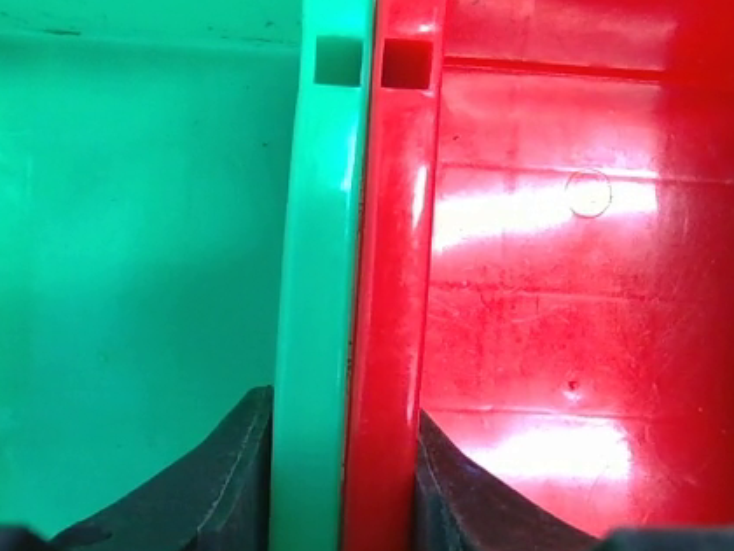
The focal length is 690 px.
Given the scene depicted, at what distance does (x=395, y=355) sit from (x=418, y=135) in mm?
35

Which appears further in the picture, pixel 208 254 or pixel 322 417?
pixel 208 254

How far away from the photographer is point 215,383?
0.630 feet

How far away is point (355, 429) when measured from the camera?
0.10 metres

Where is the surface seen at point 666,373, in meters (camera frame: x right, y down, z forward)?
(0.091, 0.030, 0.209)

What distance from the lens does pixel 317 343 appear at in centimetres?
10.5

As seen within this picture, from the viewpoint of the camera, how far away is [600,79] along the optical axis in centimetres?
21.0

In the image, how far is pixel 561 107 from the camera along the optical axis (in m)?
0.21

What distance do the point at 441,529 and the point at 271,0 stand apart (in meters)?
0.14

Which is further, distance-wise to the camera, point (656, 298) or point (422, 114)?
point (656, 298)

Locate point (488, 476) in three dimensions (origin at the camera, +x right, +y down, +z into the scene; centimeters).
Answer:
(1.7, 2.9, 9.7)

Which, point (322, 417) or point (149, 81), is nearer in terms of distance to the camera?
point (322, 417)

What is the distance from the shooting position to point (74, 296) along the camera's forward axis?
191 millimetres

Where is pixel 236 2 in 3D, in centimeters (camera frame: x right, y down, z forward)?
(-3.3, -6.9, 17.8)

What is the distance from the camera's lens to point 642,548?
33 mm

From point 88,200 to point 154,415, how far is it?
0.06 m

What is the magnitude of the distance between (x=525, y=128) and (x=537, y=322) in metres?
0.06

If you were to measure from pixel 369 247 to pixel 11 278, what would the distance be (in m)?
0.13

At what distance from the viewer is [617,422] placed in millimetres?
207

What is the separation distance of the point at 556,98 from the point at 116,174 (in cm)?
12.9

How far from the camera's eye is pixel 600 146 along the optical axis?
0.686 feet
